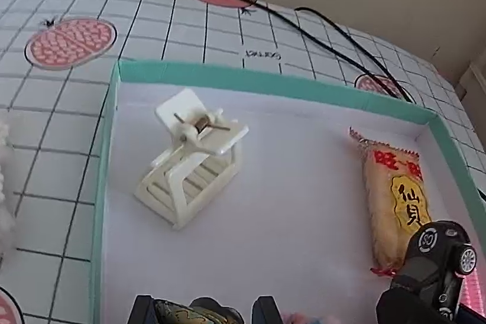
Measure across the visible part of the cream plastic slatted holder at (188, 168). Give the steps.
Real span ≈ 5.4 cm
Opposite edges: (150, 209), (216, 109)
Span in pixels = √((216 - 150)² + (209 - 109)²) = 120 px
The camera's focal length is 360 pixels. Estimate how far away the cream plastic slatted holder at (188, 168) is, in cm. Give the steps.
Distance from the camera = focal length × real span / span in pixels = 360 × 5.4 / 120 = 16.2 cm
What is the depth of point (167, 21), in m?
0.260
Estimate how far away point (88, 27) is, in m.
0.241
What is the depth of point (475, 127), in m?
0.366
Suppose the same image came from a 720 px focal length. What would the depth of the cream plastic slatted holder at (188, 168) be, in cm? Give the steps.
Distance from the camera = focal length × real span / span in pixels = 720 × 5.4 / 120 = 32.4 cm
